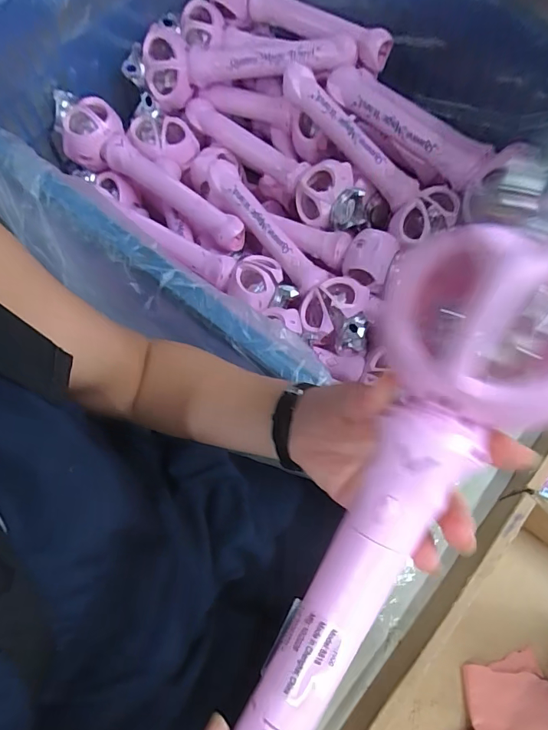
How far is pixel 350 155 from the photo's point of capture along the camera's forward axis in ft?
2.530

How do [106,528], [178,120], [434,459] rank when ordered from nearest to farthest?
[434,459] < [106,528] < [178,120]

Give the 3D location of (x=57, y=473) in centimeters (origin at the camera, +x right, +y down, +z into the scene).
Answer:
(-12.0, 6.5, 23.1)

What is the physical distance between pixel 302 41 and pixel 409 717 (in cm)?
89.8

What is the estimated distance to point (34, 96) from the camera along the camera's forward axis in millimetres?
774

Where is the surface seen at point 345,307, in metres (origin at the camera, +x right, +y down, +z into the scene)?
(0.102, -0.061, 0.660)

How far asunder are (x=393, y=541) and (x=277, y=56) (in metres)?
0.788

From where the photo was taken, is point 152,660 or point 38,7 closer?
point 152,660

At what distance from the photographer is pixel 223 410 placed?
1.095 feet

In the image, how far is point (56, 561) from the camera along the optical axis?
9.06 inches

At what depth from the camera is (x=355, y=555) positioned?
189mm

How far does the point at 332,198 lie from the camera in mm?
740

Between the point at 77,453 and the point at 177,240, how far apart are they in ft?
1.747

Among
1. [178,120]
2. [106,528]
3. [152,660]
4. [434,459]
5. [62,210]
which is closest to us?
[434,459]

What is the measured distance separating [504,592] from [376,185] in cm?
62.4

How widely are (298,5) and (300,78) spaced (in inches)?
5.75

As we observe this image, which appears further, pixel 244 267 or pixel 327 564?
pixel 244 267

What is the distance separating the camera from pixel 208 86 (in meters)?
0.841

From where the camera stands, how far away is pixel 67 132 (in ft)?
2.553

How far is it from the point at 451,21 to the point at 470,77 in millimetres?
79

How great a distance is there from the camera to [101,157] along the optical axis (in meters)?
0.793

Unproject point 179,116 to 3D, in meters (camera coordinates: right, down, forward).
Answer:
(-0.159, -0.383, 0.866)

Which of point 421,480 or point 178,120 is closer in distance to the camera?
point 421,480
